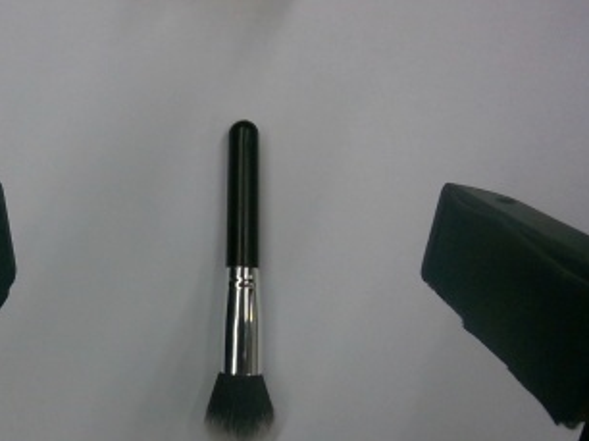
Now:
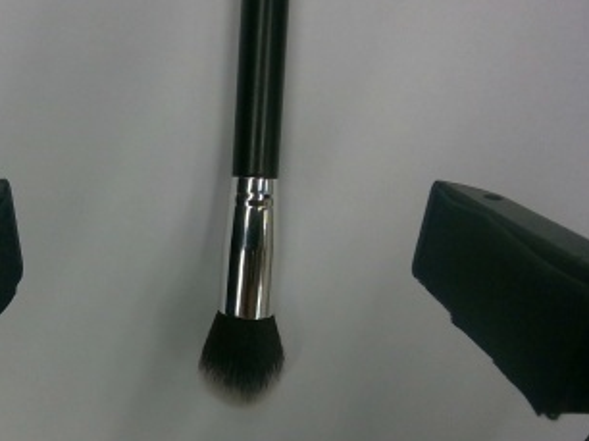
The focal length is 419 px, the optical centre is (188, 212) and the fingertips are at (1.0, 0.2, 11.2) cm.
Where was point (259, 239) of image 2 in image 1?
[248, 313]
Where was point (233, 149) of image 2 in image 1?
[226, 248]
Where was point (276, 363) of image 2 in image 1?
[265, 414]
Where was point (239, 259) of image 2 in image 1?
[233, 329]
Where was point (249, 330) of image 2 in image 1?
[242, 383]
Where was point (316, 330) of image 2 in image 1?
[301, 393]
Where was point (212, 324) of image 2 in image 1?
[215, 383]
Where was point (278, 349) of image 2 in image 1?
[267, 403]
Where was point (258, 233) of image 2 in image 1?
[247, 308]
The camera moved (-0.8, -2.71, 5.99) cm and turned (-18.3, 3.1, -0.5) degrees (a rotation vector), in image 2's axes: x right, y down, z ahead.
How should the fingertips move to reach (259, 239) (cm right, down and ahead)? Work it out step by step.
Match in image 1: (248, 313)
Lens distortion: small
Without the rotation = (248, 313) rotated by (18.3, -3.1, 0.5) degrees = (223, 177)
Disparity in y = 177 - 239 = -62 px
Pixels from centre = 177 - 212 = -35 px
Depth = (focal length · move down - pixels from centre · move ahead) / disparity = (419 · (-2.71) - (-35) · 5.99) / (-62) = (-1135.49 - (-209.65)) / (-62) = -925.84 / (-62) = 14.9 cm
Right of the camera = (x - centre x) · depth / focal length = (259 - 188) · 14.9 / 419 = 2.5 cm
Down from the camera = (y - centre y) · depth / focal length = (239 - 212) · 14.9 / 419 = 1.0 cm
Offset = (right, down, depth) - fingertips = (2.5, 1.0, 14.9) - (1.0, 0.2, 11.2) = (1.5, 0.8, 3.7) cm
Is that point where the fingertips would close? no
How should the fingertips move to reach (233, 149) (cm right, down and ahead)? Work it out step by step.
Match in image 1: (226, 248)
Lens distortion: small
Without the rotation = (226, 248) rotated by (18.3, -3.1, 0.5) degrees = (204, 113)
Disparity in y = 113 - 149 = -36 px
Pixels from centre = 113 - 212 = -99 px
Depth = (focal length · move down - pixels from centre · move ahead) / disparity = (419 · (-2.71) - (-99) · 5.99) / (-36) = (-1135.49 - (-593.01)) / (-36) = -542.48 / (-36) = 15.1 cm
Right of the camera = (x - centre x) · depth / focal length = (233 - 188) · 15.1 / 419 = 1.6 cm
Down from the camera = (y - centre y) · depth / focal length = (149 - 212) · 15.1 / 419 = -2.3 cm
Offset = (right, down, depth) - fingertips = (1.6, -2.3, 15.1) - (1.0, 0.2, 11.2) = (0.6, -2.5, 3.9) cm
Is that point where the fingertips would close? no
